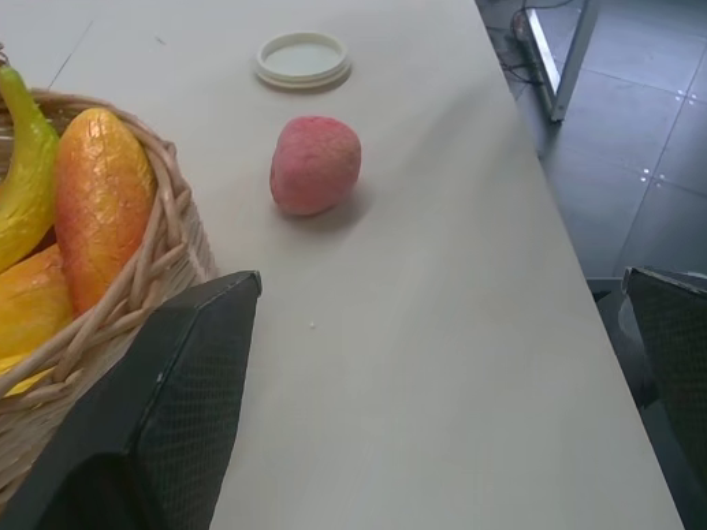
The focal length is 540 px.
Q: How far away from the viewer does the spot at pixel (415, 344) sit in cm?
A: Roughly 27.8 centimeters
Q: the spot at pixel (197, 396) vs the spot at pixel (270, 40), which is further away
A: The spot at pixel (270, 40)
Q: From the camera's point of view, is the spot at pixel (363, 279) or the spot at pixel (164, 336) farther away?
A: The spot at pixel (363, 279)
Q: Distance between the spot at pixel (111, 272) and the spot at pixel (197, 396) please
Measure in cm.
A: Roughly 13.8 centimeters
